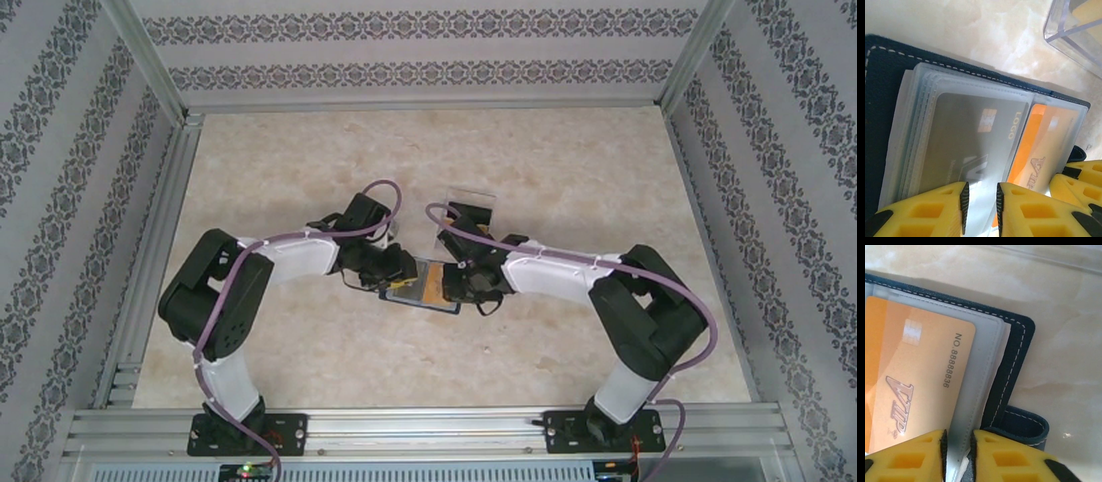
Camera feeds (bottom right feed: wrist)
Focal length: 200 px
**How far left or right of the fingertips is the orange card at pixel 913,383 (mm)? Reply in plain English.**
The left/right gap between the gripper fingers and the orange card at pixel 913,383 measures 22 mm to the left.

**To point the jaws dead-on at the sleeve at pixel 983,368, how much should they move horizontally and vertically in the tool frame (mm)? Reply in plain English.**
To face the sleeve at pixel 983,368 head-on, the hand should translate 10 mm to the right and 35 mm up.

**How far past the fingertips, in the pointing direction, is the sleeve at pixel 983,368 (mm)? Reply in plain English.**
In the pointing direction, the distance still to close between the jaws and the sleeve at pixel 983,368 is 6 mm.

